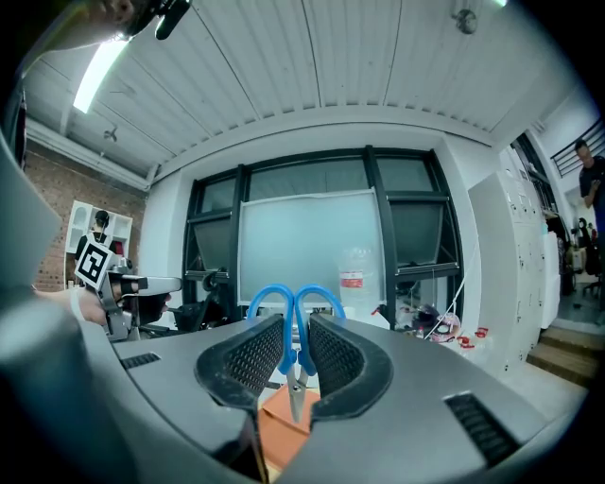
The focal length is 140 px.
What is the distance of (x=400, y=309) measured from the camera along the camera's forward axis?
1577 mm

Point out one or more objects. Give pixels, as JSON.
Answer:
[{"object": "orange box", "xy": [275, 436]}, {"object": "scissors", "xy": [288, 341]}]

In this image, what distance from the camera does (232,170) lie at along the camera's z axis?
72.05 inches

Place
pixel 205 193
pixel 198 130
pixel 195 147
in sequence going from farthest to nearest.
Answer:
pixel 205 193, pixel 195 147, pixel 198 130

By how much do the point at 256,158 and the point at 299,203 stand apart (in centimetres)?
86.1

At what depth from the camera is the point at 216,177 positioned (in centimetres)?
190.7

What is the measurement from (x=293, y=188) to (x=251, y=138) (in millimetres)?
790

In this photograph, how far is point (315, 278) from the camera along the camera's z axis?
1.46 meters

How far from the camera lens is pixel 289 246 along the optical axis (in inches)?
61.27

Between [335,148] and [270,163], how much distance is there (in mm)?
843

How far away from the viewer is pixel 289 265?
1529 mm

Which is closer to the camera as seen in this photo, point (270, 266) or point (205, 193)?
point (270, 266)

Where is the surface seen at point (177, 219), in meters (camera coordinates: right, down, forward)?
(-1.754, -0.347, 1.672)

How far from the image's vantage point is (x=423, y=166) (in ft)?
4.72

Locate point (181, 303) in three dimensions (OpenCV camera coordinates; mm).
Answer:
(-1708, 864, 1624)

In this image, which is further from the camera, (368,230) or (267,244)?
(267,244)

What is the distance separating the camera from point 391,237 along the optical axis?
1.27 m

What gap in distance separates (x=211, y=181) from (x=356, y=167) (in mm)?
2174
